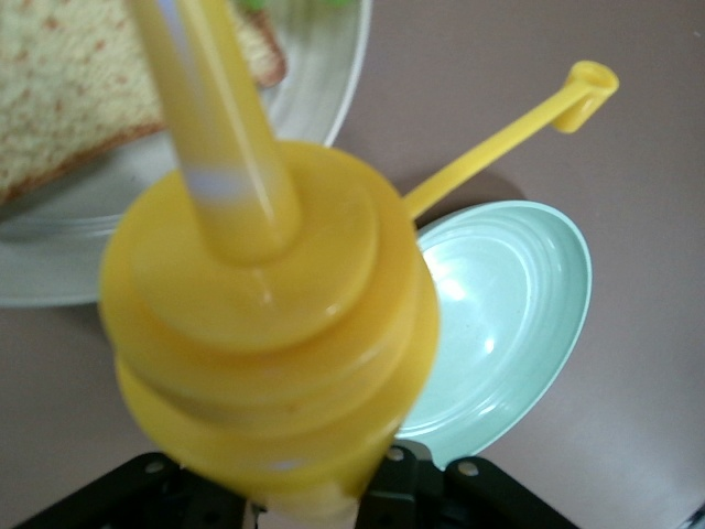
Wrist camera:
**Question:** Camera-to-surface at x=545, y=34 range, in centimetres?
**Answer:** Depth: 22.1 cm.

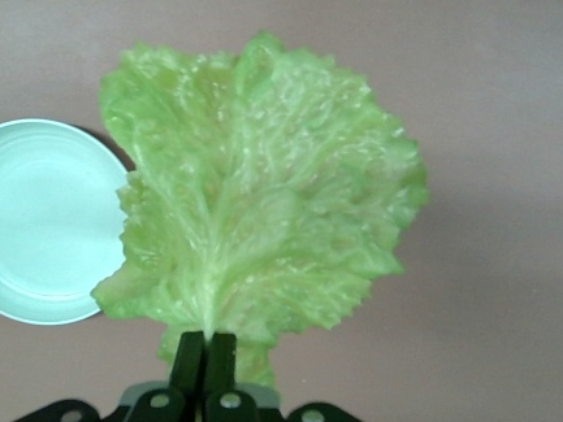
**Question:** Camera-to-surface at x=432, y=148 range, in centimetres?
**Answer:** Depth: 48.0 cm.

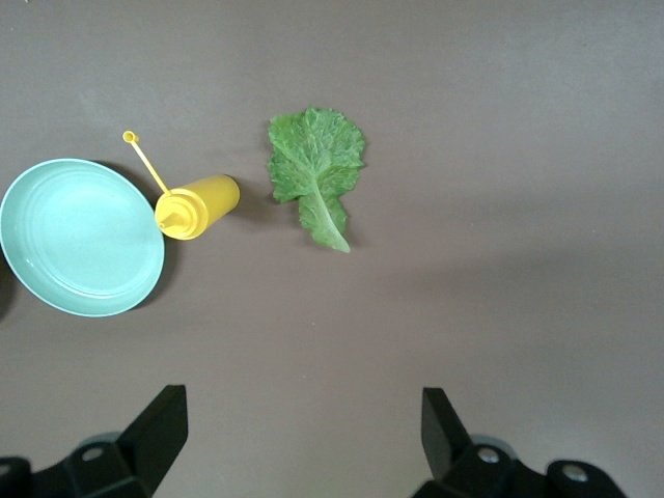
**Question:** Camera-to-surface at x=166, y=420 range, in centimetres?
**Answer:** Depth: 13.1 cm.

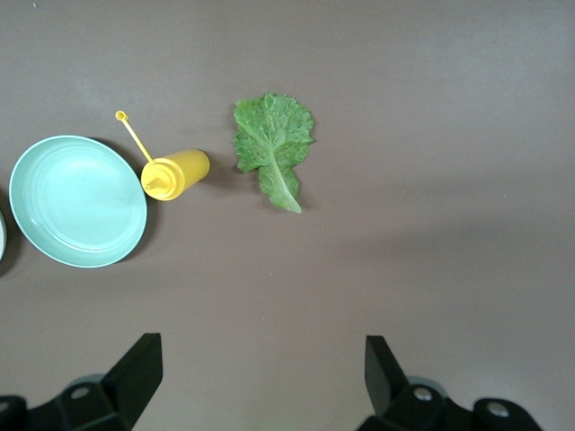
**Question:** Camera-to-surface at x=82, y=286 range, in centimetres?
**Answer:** Depth: 56.6 cm.

